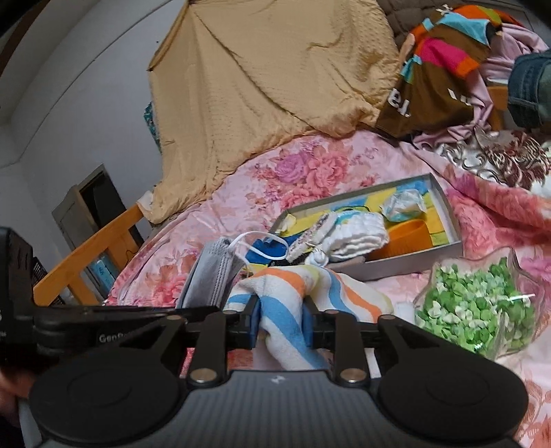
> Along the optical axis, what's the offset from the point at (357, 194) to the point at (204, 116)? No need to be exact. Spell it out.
forty-eight centimetres
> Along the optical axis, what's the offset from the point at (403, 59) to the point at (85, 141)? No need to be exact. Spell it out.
seventy-six centimetres
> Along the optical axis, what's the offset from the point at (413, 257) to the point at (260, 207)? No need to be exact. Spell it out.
forty-four centimetres
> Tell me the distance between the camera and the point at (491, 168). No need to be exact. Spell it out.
thirty-three centimetres
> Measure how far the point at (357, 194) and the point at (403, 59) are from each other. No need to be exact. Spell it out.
fifty-one centimetres
